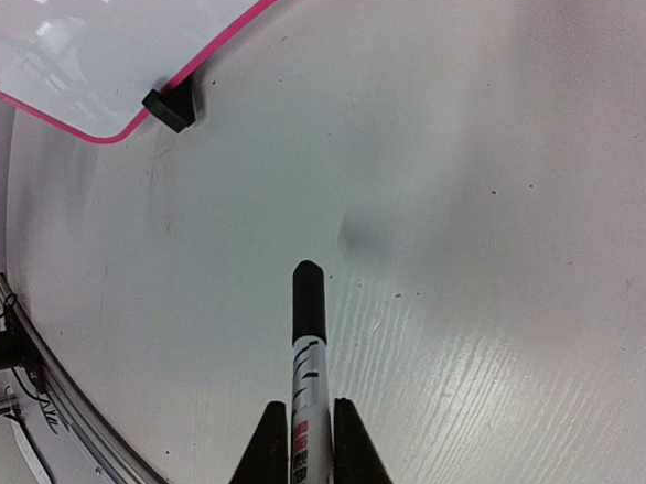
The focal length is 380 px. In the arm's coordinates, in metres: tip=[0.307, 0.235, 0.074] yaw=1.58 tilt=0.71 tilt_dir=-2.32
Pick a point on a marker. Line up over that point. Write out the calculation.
Marker: at (311, 433)
Where the gripper would land: (319, 413)
Gap right in the picture ≈ 0.005 m, ignoring height (the point only appears left of the landing spot because of the viewpoint)
Gap up in the picture ≈ 0.002 m
Picture right, in the arm's axes = (cos(yaw), sin(yaw)) = (cos(1.58), sin(1.58)) = (-0.009, 1.000)
Picture up, in the arm's axes = (-sin(yaw), cos(yaw)) = (-1.000, -0.009)
Move = gap right × picture right + gap up × picture up = 0.005 × (-0.009, 1.000) + 0.002 × (-1.000, -0.009) = (-0.002, 0.005) m
Goal = tip + move = (0.307, 0.235) + (-0.002, 0.005) = (0.305, 0.240) m
Distance to move = √((-0.002)² + 0.005²) = 0.005 m
Lined up before the move (within 0.02 m)? 0.005 < 0.02, so yes
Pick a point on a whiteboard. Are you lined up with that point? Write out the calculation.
Whiteboard: at (73, 36)
Where the gripper would land: (319, 413)
Gap right in the picture ≈ -0.150 m
Gap up in the picture ≈ 0.155 m
Picture right, in the arm's axes = (cos(yaw), sin(yaw)) = (cos(1.58), sin(1.58)) = (-0.009, 1.000)
Picture up, in the arm's axes = (-sin(yaw), cos(yaw)) = (-1.000, -0.009)
Move = gap right × picture right + gap up × picture up = -0.150 × (-0.009, 1.000) + 0.155 × (-1.000, -0.009) = (-0.154, -0.151) m
Goal = tip + move = (0.307, 0.235) + (-0.154, -0.151) = (0.153, 0.084) m
Distance to move = √((-0.154)² + (-0.151)²) = 0.216 m
Lined up (within 0.02 m)? 0.216 ≥ 0.02, so no
